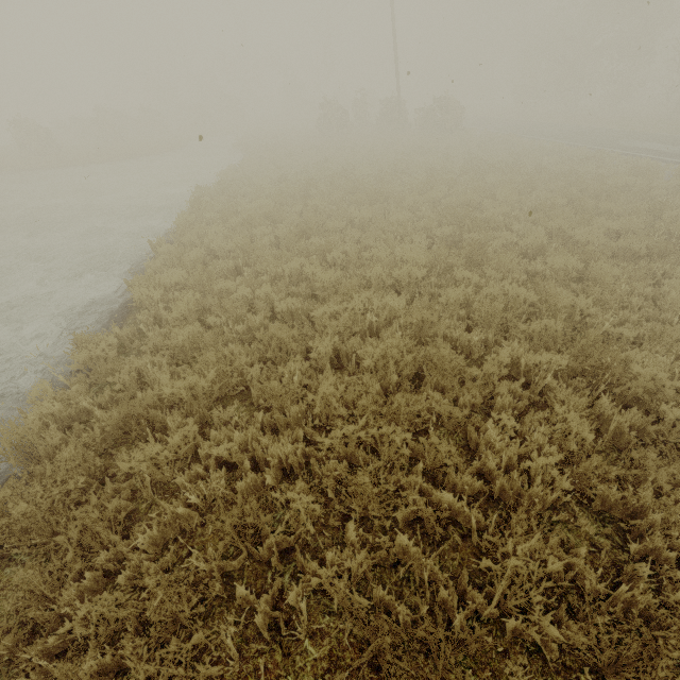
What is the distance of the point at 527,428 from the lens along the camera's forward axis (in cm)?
373

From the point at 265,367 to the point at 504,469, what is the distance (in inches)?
127

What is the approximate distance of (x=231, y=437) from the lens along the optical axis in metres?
3.67

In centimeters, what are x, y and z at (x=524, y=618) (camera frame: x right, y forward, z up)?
(141, 260, -213)

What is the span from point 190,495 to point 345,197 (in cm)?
1172

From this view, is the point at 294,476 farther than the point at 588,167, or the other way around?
the point at 588,167

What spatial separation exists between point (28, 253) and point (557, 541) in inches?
545

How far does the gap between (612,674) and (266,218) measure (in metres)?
11.7

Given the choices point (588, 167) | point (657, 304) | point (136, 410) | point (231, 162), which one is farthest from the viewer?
point (231, 162)

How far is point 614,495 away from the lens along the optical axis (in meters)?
3.18

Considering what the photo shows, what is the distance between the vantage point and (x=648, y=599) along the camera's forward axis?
246cm

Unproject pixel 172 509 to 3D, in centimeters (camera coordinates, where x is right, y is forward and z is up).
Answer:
(-156, 317, -158)

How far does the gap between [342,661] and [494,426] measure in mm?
2504

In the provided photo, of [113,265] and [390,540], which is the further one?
[113,265]

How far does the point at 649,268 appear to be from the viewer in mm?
6715

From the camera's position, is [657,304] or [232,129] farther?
[232,129]

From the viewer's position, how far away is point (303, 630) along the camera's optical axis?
259 centimetres

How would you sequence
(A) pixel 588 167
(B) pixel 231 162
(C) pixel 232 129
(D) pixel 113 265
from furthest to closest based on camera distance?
(C) pixel 232 129, (B) pixel 231 162, (A) pixel 588 167, (D) pixel 113 265
